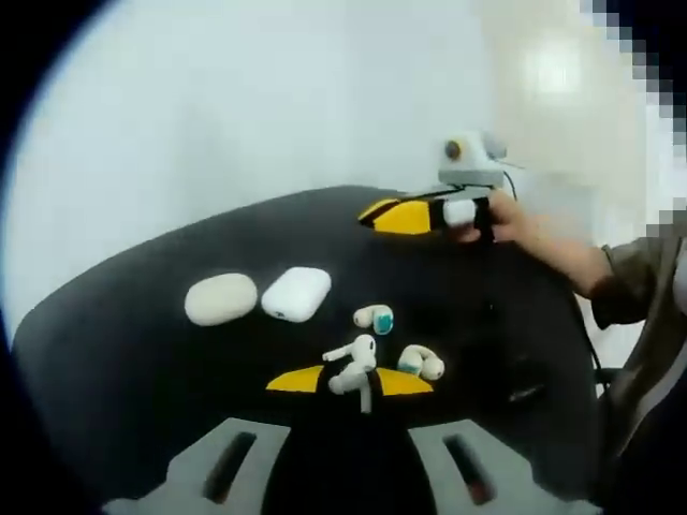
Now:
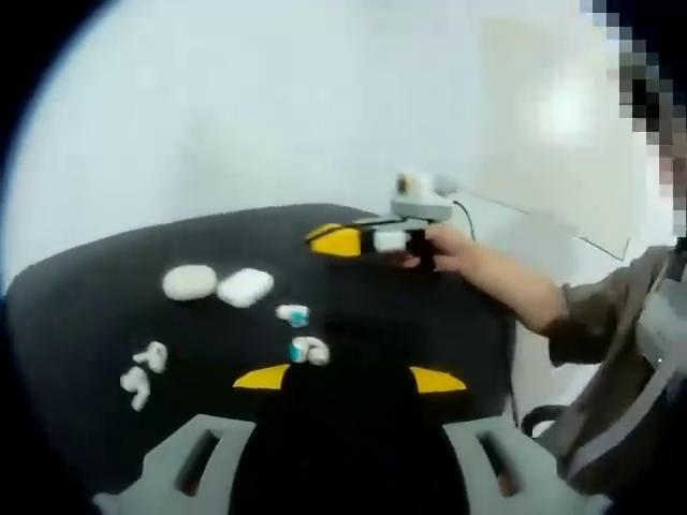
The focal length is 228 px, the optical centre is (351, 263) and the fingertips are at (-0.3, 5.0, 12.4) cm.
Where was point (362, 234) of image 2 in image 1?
[430, 206]
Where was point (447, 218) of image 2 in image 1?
[501, 183]
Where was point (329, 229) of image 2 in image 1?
[383, 205]
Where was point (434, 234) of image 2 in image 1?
[495, 201]
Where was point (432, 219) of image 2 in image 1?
[491, 185]
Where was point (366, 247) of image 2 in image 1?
[435, 221]
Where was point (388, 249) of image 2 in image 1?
[459, 221]
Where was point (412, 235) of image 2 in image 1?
[478, 204]
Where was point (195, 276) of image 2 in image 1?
[228, 290]
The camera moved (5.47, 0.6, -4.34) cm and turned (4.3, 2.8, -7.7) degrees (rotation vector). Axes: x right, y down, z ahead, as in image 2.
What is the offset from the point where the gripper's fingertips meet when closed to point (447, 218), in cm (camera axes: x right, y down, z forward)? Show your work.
Same point in image 1: (501, 183)
Lens distortion: too large to triangulate
Depth: about 27.5 cm
Right of the camera: about 12.5 cm
Down from the camera: about -5.9 cm
From the fingertips = (right, down, depth) - fingertips = (12.5, -5.9, 27.5) - (-0.3, 5.0, 12.4) = (12.8, -10.9, 15.1) cm
Between the fingers? no
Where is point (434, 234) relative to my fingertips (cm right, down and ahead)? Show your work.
Same point in image 1: (495, 201)
Lens distortion: too large to triangulate
Depth: about 26.0 cm
Right of the camera: about 9.9 cm
Down from the camera: about -3.5 cm
From the fingertips = (right, down, depth) - fingertips = (9.9, -3.5, 26.0) - (-0.3, 5.0, 12.4) = (10.2, -8.5, 13.6) cm
Between the fingers? no
